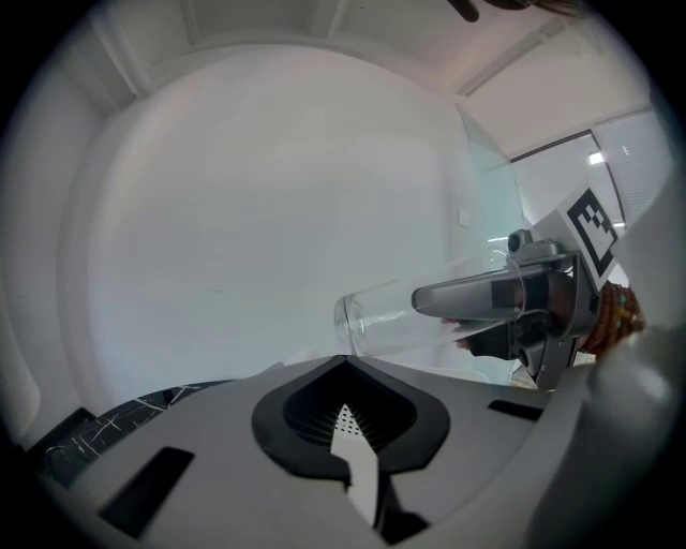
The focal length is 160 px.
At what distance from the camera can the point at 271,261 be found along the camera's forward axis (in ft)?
1.564

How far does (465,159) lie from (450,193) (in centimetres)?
38.2

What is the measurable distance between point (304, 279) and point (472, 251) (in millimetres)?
859

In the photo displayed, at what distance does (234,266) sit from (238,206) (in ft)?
0.636

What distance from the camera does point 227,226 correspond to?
17.20 inches

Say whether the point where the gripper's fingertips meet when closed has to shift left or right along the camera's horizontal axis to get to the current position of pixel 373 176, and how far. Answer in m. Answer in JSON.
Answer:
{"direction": "right", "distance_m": 0.114}

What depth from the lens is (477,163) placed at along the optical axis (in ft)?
2.490

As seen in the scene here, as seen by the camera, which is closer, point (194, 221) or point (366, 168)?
point (194, 221)

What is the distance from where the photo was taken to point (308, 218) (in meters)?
0.506

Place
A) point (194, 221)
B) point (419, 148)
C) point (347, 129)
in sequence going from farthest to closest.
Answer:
point (419, 148)
point (347, 129)
point (194, 221)

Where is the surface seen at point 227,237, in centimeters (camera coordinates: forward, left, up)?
(43.8, 35.8, 12.0)

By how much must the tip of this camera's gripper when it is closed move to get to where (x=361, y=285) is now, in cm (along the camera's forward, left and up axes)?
(44.6, -5.9, 1.8)

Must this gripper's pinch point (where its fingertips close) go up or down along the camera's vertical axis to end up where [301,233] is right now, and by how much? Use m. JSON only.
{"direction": "up", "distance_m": 0.190}

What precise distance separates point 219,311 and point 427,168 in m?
1.037

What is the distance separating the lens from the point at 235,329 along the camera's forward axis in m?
0.444

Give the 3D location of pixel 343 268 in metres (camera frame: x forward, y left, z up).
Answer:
(0.538, -0.004, 0.024)

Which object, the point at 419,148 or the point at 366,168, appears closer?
the point at 366,168

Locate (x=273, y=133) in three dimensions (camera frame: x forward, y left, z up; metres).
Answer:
(0.463, 0.256, 0.533)

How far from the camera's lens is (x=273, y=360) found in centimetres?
47.3

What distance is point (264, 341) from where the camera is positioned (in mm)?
468

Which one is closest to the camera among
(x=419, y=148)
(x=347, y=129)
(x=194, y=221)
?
(x=194, y=221)

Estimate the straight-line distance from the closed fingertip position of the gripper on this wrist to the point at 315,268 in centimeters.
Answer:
42.1

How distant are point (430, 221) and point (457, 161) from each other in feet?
1.726

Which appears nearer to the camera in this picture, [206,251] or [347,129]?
[206,251]

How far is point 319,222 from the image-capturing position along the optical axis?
516mm

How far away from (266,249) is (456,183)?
97.7 cm

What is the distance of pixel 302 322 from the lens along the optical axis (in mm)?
502
